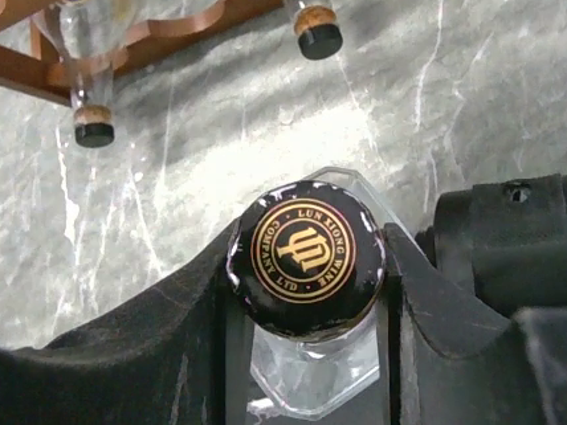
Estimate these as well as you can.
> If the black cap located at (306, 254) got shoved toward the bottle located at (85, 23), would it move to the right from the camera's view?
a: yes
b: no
b
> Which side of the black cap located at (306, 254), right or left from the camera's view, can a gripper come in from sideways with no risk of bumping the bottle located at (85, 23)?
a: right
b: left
a
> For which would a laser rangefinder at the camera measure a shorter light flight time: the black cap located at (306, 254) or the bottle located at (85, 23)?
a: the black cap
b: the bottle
a
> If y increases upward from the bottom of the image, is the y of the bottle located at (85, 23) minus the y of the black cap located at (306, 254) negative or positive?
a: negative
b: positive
b
